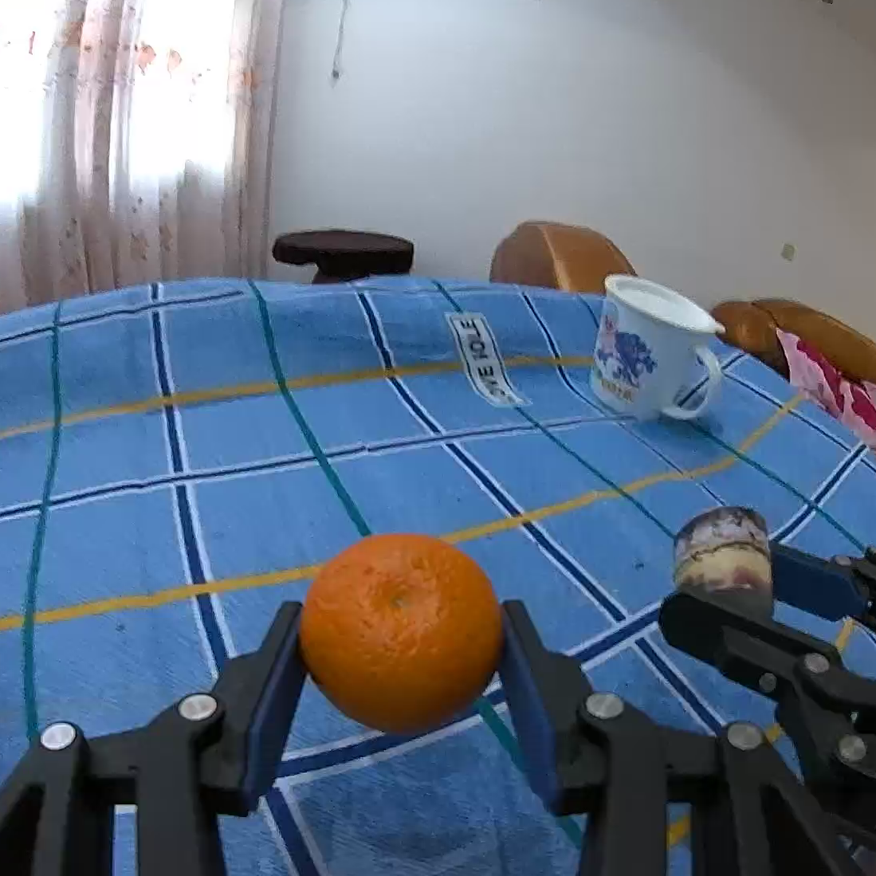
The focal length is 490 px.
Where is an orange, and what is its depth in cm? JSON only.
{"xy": [399, 619], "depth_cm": 9.4}
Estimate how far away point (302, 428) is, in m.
0.283
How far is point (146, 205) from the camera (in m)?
1.252
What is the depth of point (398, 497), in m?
0.243
